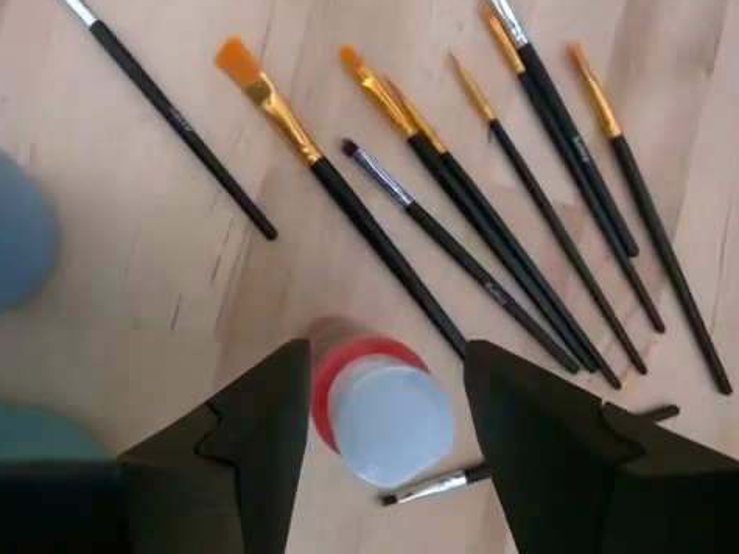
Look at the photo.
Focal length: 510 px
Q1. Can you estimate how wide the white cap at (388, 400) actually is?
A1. 1.0 inches

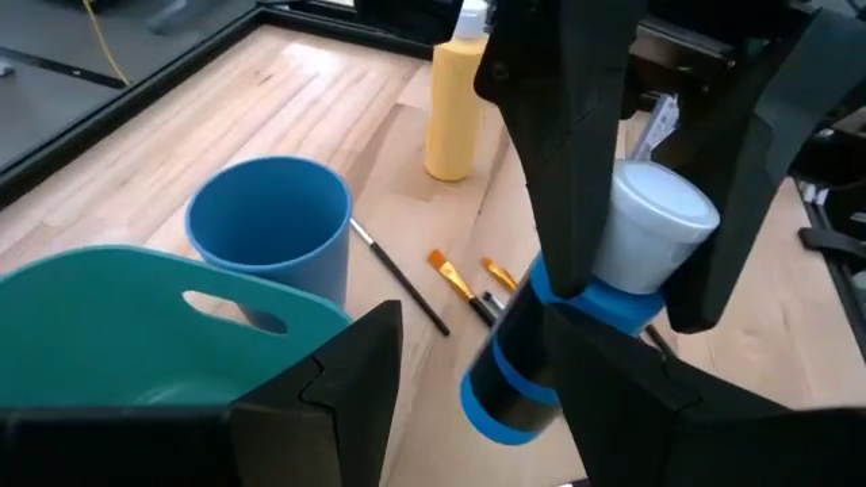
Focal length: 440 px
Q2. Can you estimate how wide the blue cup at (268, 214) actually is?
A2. 3.4 inches

